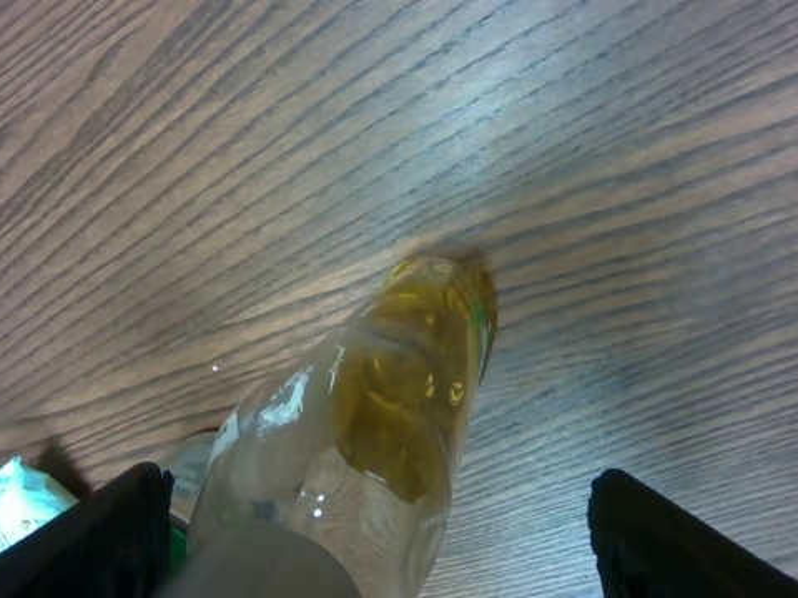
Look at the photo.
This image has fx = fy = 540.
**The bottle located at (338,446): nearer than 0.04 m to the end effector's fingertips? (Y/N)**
Y

